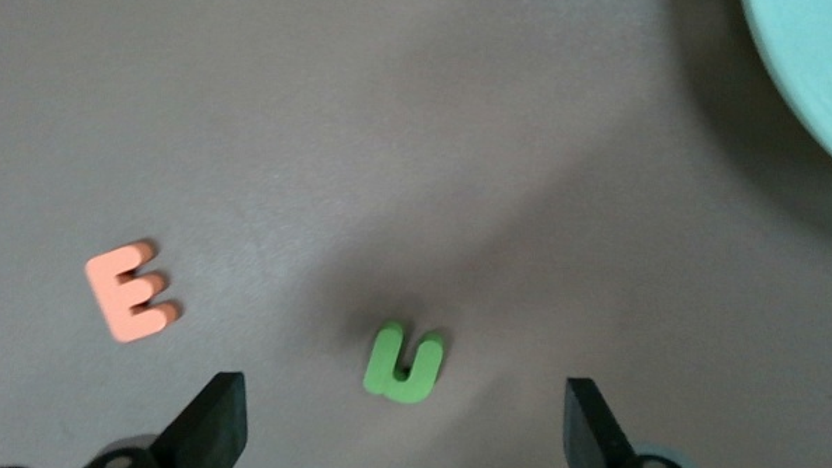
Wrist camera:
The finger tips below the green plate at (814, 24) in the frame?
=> Yes.
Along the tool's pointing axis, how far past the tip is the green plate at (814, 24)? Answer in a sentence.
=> Measured along the approach axis, the fingertips are short of the green plate at (814, 24) by 1.6 centimeters.
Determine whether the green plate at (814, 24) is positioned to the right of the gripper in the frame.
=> yes
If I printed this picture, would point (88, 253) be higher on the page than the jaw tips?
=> Yes.
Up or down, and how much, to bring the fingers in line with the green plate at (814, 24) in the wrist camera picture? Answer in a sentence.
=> For the arm to point straight at the green plate at (814, 24), its up/down shift in the gripper's own frame is 11.6 centimeters up.
